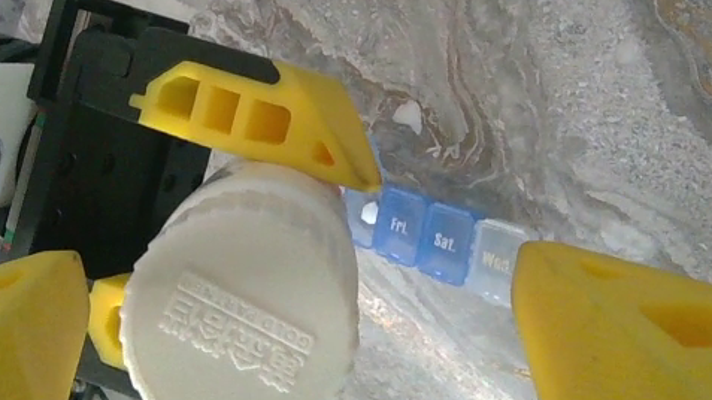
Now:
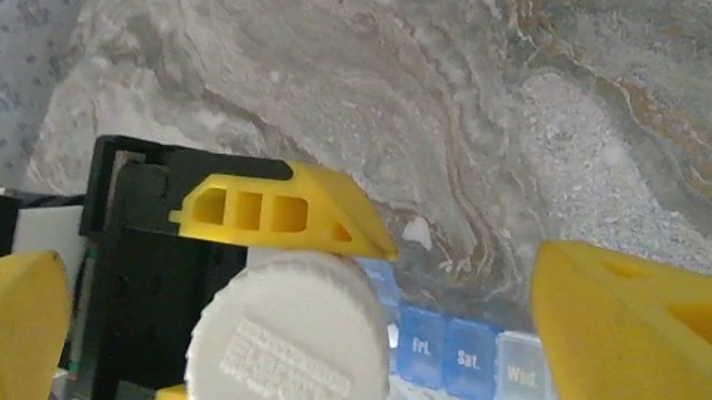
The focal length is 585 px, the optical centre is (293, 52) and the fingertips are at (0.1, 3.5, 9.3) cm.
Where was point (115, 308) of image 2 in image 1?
[60, 186]
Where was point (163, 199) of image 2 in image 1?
[125, 79]
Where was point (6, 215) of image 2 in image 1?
out of view
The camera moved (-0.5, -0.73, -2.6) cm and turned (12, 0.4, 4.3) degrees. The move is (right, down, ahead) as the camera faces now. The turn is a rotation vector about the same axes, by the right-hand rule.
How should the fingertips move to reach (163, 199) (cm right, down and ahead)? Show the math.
Same point in image 1: (125, 79)
Lens distortion: small
Without the rotation = (125, 79) rotated by (-12, -0.4, -4.3) degrees = (122, 218)
Shift in x = 122 - 163 = -41 px
Pixels from centre = 122 - 293 = -171 px
Depth = (focal length × move right - pixels from centre × move ahead) / shift = (585 × (-0.5) - (-171) × (-2.6)) / (-41) = (-292.5 - 444.6) / (-41) = -737.1 / (-41) = 18.0 cm
Right of the camera = (x - centre x) × depth / focal length = (163 - 293) × 18.0 / 585 = -4.0 cm
Down from the camera = (y - centre y) × depth / focal length = (199 - 52) × 18.0 / 585 = 4.5 cm
Offset = (right, down, depth) - fingertips = (-4.0, 4.5, 18.0) - (0.1, 3.5, 9.3) = (-4.1, 1.0, 8.7) cm
Would closing now pinch that exact spot? no
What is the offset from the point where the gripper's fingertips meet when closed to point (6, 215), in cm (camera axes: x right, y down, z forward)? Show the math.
Same point in image 1: out of view, so can't triangulate
Estimated depth ≈ 15.3 cm
Right of the camera = (x - centre x) × depth / focal length = (6 - 293) × 15.3 / 585 = -7.5 cm
Down from the camera = (y - centre y) × depth / focal length = (215 - 52) × 15.3 / 585 = 4.3 cm
Offset = (right, down, depth) - fingertips = (-7.5, 4.3, 15.3) - (0.1, 3.5, 9.3) = (-7.6, 0.8, 6.0) cm
Would closing now pinch that exact spot? no
